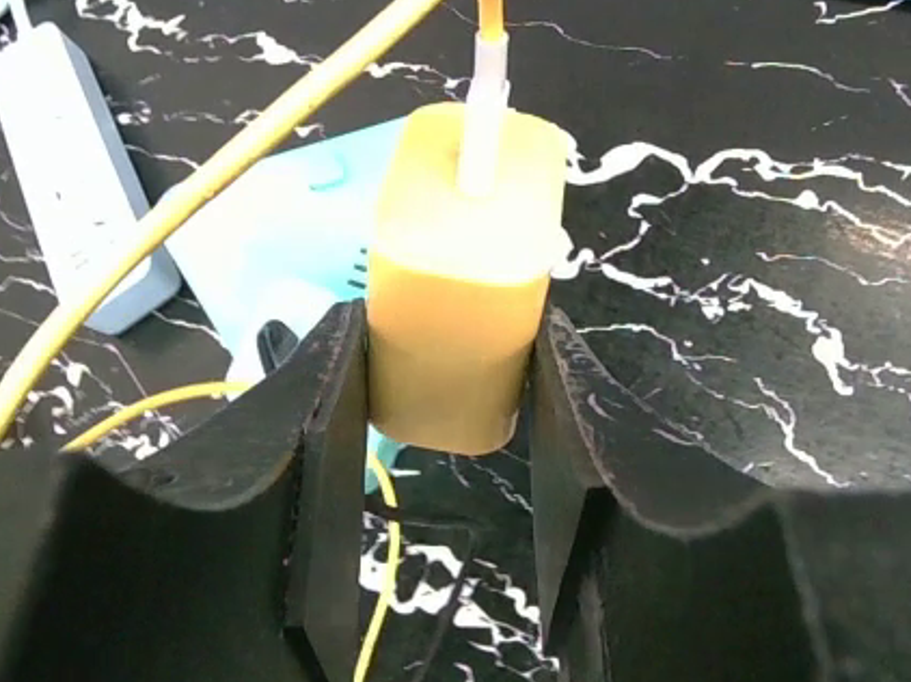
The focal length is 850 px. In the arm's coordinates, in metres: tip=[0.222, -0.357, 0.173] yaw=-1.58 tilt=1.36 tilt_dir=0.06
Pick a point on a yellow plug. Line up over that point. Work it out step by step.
Yellow plug: at (460, 260)
Where the gripper would land: (456, 335)
Gap right in the picture ≈ 0.011 m
Gap up in the picture ≈ -0.003 m
Picture right, in the arm's axes = (cos(yaw), sin(yaw)) = (cos(-1.58), sin(-1.58)) = (-0.009, -1.000)
Picture up, in the arm's axes = (-sin(yaw), cos(yaw)) = (1.000, -0.009)
Move = gap right × picture right + gap up × picture up = 0.011 × (-0.009, -1.000) + (-0.003) × (1.000, -0.009) = (-0.003, -0.011) m
Goal = tip + move = (0.222, -0.357) + (-0.003, -0.011) = (0.219, -0.368) m
Distance to move = √((-0.003)² + (-0.011)²) = 0.011 m
Lined up already (within 0.02 m)? 0.011 < 0.02, so yes
